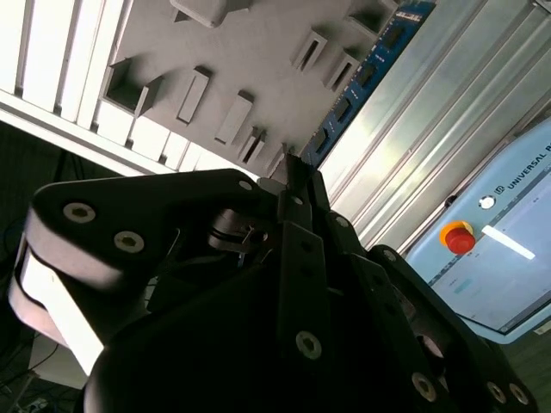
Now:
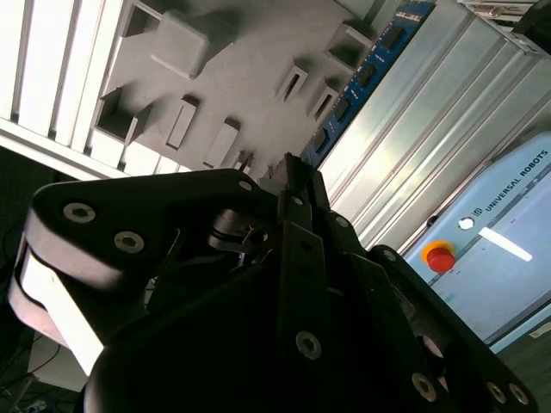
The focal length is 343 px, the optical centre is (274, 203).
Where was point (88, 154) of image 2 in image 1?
[95, 131]
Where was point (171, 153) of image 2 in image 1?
[182, 128]
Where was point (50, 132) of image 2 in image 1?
[55, 107]
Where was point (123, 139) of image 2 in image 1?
[132, 111]
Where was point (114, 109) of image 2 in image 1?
[123, 81]
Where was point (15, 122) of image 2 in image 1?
[19, 97]
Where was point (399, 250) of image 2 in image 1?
[414, 233]
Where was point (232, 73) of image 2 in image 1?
[247, 42]
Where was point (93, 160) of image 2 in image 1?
[100, 137]
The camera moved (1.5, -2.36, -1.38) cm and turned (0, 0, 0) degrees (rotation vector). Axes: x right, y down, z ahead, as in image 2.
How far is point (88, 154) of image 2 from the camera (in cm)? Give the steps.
Match in image 1: (95, 131)
Lens distortion: small
Corrected for the turn = (95, 131) rotated by (0, 0, 0) degrees = (95, 131)
Shift in y = 131 - 154 = -23 px
Pixels from centre = 131 - 203 = -72 px
Depth = (focal length * move down - pixels from centre * move ahead) / shift = (343 * (-2.36) - (-72) * (-1.38)) / (-23) = (-809.48 - 99.36) / (-23) = -908.84 / (-23) = 39.5 cm
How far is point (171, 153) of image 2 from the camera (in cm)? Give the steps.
Match in image 1: (182, 128)
Lens distortion: small
Corrected for the turn = (182, 128) rotated by (0, 0, 0) degrees = (182, 128)
Shift in y = 128 - 153 = -25 px
Pixels from centre = 128 - 203 = -75 px
Depth = (focal length * move down - pixels from centre * move ahead) / shift = (343 * (-2.36) - (-75) * (-1.38)) / (-25) = (-809.48 - 103.5) / (-25) = -912.98 / (-25) = 36.5 cm
